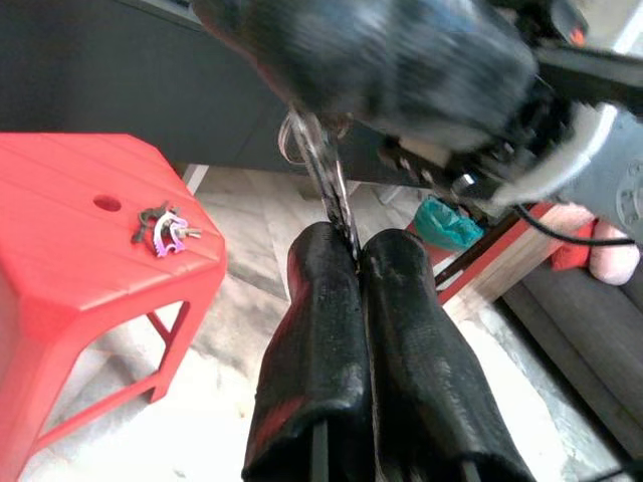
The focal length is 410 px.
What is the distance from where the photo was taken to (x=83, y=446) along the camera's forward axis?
27.77 inches

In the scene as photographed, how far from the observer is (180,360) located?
73.8 cm

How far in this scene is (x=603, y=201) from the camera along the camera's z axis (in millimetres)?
170

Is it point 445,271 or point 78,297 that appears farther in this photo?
point 445,271

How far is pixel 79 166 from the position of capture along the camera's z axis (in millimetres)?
536

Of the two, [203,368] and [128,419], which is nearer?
[128,419]

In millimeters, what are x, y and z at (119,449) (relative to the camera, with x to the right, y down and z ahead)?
(-378, 381, 730)

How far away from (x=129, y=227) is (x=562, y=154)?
506 mm

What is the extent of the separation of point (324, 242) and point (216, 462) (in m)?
0.87

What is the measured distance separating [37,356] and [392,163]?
44.4 centimetres

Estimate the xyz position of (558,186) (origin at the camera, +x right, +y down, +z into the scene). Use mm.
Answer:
(75, -18, 131)

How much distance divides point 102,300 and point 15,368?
115 millimetres

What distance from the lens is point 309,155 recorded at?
8.4 cm

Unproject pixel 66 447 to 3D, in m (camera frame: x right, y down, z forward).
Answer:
(-0.448, 0.358, 0.692)

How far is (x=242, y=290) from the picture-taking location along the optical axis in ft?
3.75

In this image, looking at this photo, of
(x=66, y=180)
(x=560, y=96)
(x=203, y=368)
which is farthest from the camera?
(x=203, y=368)

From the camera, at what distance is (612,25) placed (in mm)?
121

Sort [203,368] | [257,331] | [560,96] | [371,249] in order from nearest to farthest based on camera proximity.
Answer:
[371,249], [560,96], [203,368], [257,331]

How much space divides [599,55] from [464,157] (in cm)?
4.2

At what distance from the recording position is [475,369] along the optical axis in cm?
6.3

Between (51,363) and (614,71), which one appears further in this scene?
(51,363)

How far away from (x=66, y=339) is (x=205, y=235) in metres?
0.22

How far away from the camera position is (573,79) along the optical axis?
10.6 cm
